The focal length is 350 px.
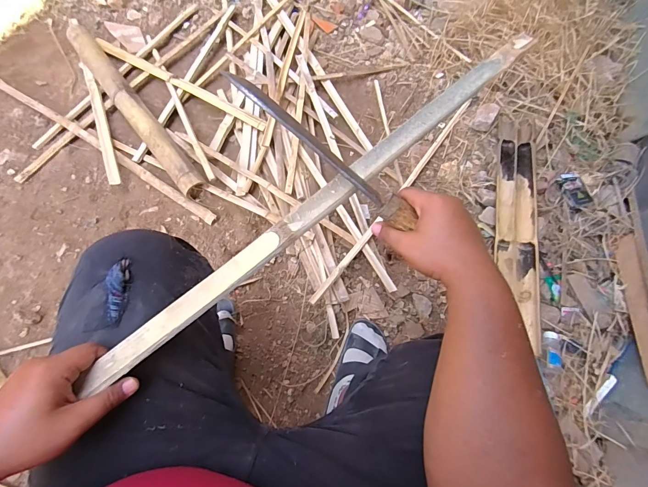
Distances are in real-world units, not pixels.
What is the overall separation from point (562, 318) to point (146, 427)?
36.34 inches

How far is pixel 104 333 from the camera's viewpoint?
0.379 m

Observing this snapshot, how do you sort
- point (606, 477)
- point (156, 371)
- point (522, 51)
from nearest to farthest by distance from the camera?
1. point (156, 371)
2. point (522, 51)
3. point (606, 477)

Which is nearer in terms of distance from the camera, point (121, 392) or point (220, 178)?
point (121, 392)

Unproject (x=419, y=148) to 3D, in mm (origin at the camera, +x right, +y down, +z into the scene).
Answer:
(308, -306, 1114)

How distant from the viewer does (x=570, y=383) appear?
2.580ft

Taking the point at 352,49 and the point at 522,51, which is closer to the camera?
the point at 522,51

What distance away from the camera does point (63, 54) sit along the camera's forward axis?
3.874ft

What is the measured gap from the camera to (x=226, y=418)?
39.7 centimetres

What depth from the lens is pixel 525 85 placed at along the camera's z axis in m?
1.200

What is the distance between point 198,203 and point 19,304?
45.8 centimetres

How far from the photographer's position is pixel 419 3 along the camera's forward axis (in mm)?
1406

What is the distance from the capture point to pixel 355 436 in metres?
0.373

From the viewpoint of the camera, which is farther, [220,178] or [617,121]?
[617,121]

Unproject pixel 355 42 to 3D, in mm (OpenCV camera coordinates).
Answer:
(120, -754, 1300)

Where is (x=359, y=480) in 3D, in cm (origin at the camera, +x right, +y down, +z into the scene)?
(3.6, 23.7, 34.6)

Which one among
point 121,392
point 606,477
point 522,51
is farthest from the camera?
point 606,477

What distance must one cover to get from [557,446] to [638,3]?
6.283 ft

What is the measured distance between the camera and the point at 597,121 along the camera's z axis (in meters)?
1.132

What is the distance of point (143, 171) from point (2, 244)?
0.373 metres

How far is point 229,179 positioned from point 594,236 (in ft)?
3.366

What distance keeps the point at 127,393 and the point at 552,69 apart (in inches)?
59.17

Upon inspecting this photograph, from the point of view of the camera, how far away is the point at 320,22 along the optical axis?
130.6cm
